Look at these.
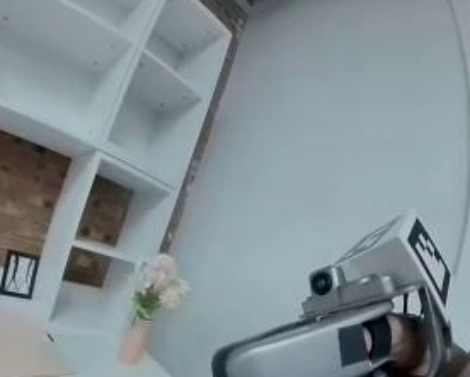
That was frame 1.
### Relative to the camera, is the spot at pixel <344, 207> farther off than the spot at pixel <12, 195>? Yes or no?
yes

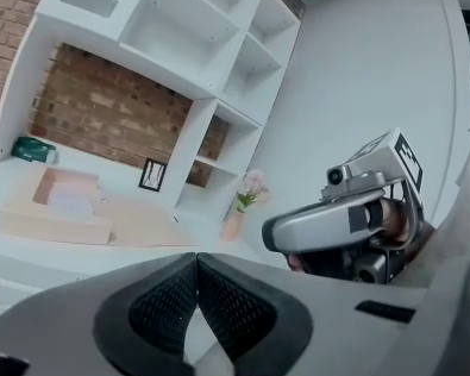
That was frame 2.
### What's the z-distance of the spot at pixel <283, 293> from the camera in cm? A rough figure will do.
~7 centimeters

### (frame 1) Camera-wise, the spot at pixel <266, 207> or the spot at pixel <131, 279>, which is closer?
the spot at pixel <131, 279>

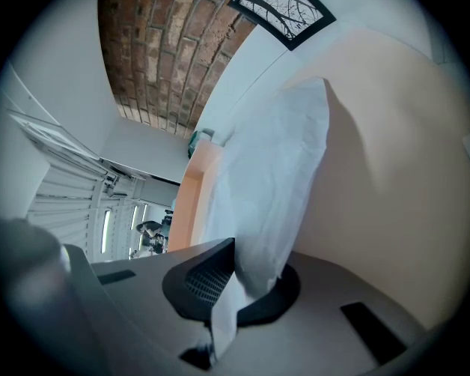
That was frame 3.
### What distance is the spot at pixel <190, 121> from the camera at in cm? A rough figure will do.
~52 centimeters

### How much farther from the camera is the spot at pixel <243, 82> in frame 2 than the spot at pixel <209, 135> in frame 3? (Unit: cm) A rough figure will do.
48 centimeters

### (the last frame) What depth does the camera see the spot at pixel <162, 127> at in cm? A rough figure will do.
~58 centimeters

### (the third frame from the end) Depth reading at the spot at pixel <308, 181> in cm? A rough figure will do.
~101 centimeters

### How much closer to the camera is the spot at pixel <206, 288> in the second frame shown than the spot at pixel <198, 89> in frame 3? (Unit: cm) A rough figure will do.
24 centimeters

